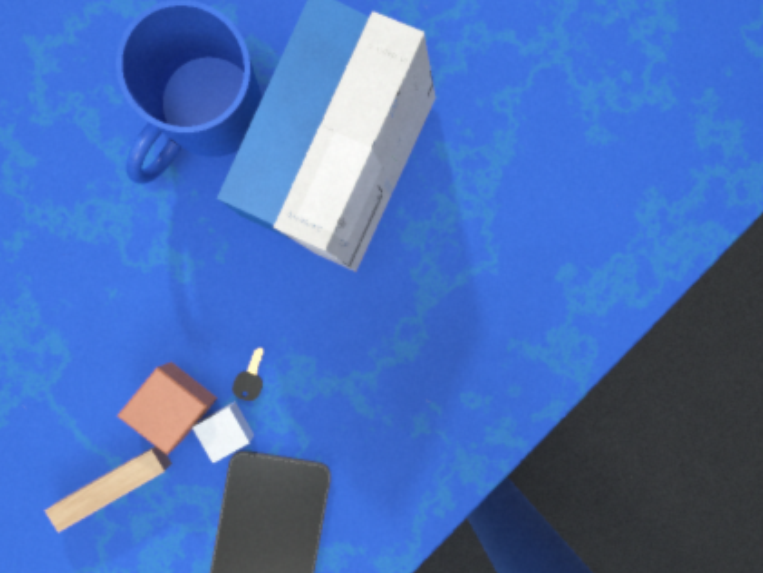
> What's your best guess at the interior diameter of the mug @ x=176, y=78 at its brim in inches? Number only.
2.8
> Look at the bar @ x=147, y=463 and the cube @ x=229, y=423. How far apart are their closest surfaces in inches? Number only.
1.3
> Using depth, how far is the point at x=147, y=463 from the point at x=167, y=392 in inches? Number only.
2.3
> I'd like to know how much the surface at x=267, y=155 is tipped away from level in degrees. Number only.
0
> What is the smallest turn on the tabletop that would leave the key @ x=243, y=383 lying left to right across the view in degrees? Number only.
70
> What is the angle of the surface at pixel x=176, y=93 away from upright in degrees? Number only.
89
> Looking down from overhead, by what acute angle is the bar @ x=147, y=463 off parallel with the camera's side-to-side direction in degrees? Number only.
30
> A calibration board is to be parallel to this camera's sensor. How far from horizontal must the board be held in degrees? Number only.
3
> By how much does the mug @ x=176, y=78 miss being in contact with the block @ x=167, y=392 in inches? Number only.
4.8
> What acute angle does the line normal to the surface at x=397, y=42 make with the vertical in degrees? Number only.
12
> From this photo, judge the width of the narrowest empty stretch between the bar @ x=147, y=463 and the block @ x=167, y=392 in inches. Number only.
0.4
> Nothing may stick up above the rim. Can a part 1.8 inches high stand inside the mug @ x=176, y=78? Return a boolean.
True
